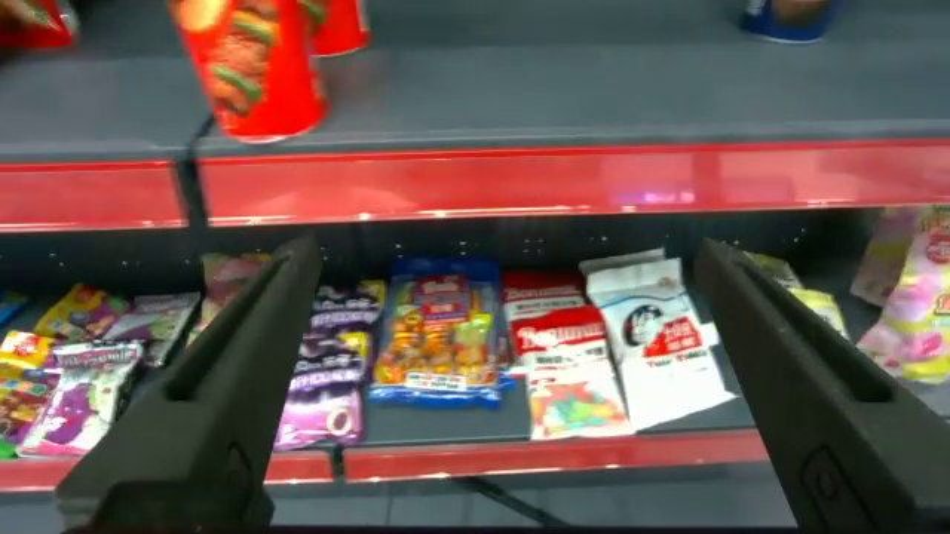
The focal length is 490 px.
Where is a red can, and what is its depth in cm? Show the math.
Position in the image: (245, 34)
Edge pixels: (200, 76), (308, 51)
Apparent span = √((308 - 200)² + (76 - 51)²) = 111 px
Physical span ≈ 6.0 cm
Depth = focal length × physical span / apparent span = 490 × 6.0 / 111 = 26.5 cm
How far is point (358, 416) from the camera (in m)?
0.592
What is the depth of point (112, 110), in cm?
32.2
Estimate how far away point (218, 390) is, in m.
0.078
